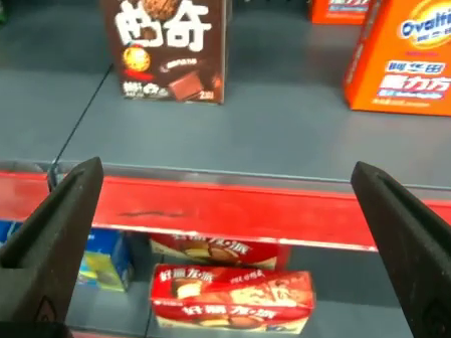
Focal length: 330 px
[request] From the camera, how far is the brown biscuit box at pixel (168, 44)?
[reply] About 26.1 centimetres.
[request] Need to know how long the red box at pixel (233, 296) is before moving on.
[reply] 23.1 centimetres.
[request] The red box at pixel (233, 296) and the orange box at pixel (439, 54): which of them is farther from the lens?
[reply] The red box is the farther one.
